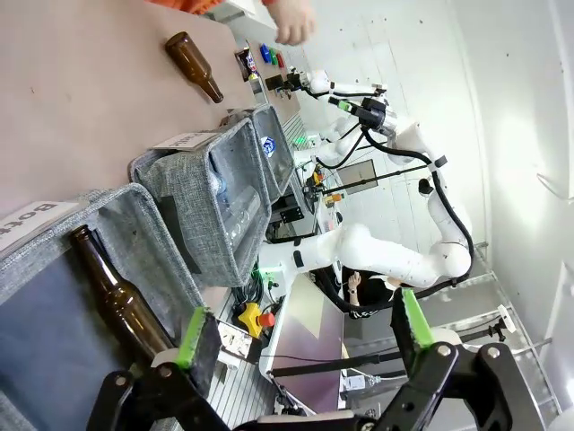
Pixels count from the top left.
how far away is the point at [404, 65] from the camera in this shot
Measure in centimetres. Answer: 262.6 cm
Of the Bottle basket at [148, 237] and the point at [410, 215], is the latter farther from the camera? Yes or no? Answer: yes
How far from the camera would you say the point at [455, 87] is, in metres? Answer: 2.598 m
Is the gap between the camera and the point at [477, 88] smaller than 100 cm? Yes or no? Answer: no
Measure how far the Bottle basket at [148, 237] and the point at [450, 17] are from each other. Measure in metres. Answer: 3.154 m
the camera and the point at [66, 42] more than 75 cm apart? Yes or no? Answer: no
